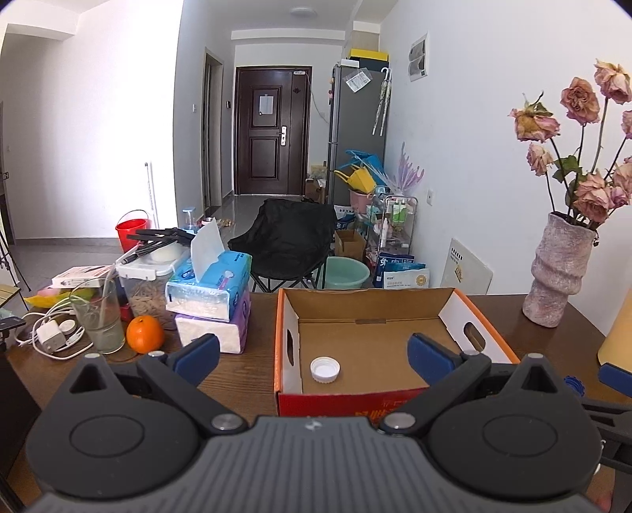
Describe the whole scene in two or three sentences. A black gripper reaches over a dark wooden table holding an open cardboard box with a white cap inside, tissue packs, an orange, a glass, a cable and a vase of dried roses. Behind the table are a black folding chair, a pale green tub and a rack of household items beside a grey refrigerator. A dark brown door stands closed at the far end of the white-walled room.
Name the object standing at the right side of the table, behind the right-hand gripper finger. A textured vase of dried pink roses
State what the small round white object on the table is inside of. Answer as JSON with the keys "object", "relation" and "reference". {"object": "small round white cap", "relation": "in", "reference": "open cardboard box"}
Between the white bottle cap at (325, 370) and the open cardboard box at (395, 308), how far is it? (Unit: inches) about 8 inches
